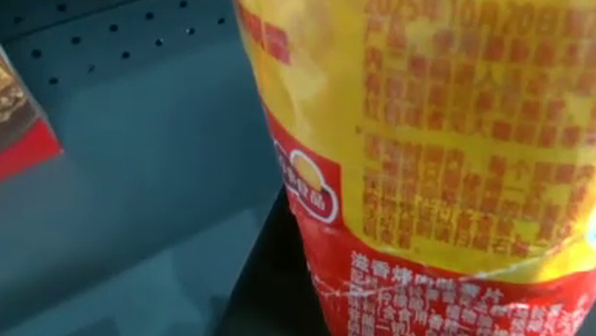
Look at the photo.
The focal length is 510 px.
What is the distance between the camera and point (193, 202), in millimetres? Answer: 309 millimetres
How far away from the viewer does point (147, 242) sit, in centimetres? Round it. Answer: 29 centimetres
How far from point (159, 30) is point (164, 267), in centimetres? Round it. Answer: 16 centimetres
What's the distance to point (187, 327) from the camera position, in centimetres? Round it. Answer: 26 centimetres
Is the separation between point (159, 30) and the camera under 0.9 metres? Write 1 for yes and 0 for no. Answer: 1
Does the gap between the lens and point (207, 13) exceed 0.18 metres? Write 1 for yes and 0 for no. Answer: 1
